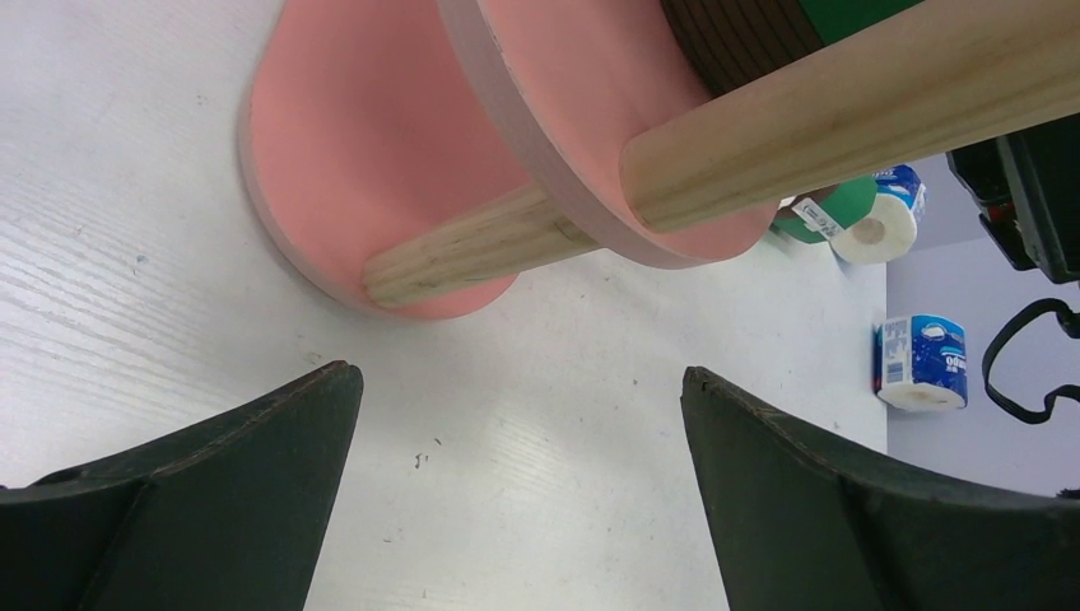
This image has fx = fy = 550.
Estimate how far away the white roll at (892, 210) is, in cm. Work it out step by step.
Actual span ≈ 13.2 cm
Endpoints: (857, 262), (916, 177)
Span in pixels = √((916 − 857)² + (262 − 177)²) = 103 px
Distance from the camera = focal length × actual span / span in pixels = 550 × 13.2 / 103 = 70.5 cm
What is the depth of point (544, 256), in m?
0.19
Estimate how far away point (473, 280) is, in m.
0.22
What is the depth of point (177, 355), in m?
0.24
